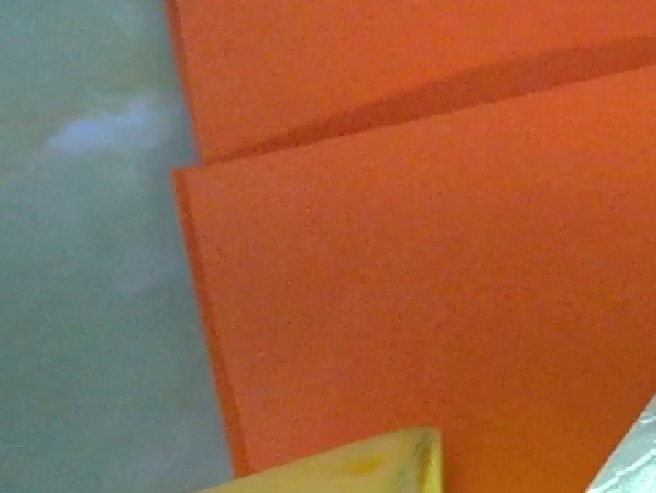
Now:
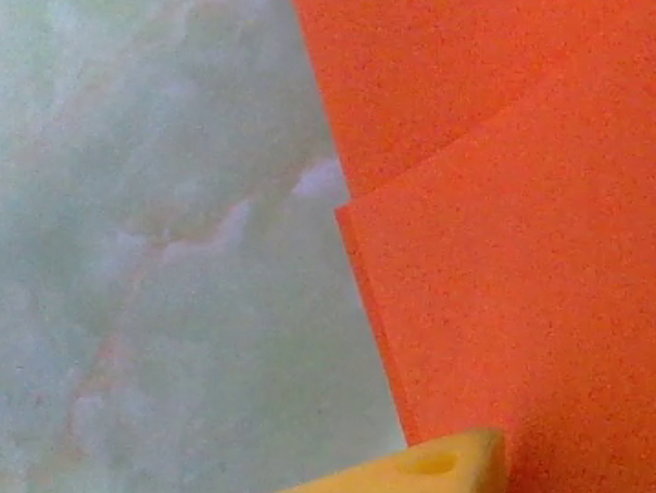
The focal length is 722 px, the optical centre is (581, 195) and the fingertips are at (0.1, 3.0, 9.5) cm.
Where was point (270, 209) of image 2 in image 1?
[13, 156]
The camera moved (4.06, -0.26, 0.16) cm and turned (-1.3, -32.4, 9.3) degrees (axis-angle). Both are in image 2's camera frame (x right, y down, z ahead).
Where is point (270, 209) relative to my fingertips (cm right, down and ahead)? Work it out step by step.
Match in image 1: (13, 156)
Lens distortion: small
Without the rotation = (13, 156) rotated by (1.3, 32.4, -9.3) degrees = (506, 193)
Parallax in x = 506 - 270 = 236 px
Pixels from centre = 506 - 581 = -75 px
Depth = (focal length · move right - pixels from centre · move ahead) / parallax = (722 · 4.06 - (-75) · 0.16) / 236 = (2931.32 - (-12)) / 236 = 2943.32 / 236 = 12.5 cm
Right of the camera = (x - centre x) · depth / focal length = (270 - 581) · 12.5 / 722 = -5.4 cm
Down from the camera = (y - centre y) · depth / focal length = (209 - 195) · 12.5 / 722 = 0.2 cm
From the fingertips = (right, down, depth) - fingertips = (-5.4, 0.2, 12.5) - (0.1, 3.0, 9.5) = (-5.5, -2.8, 3.0) cm
Would the fingertips close on that exact spot? no
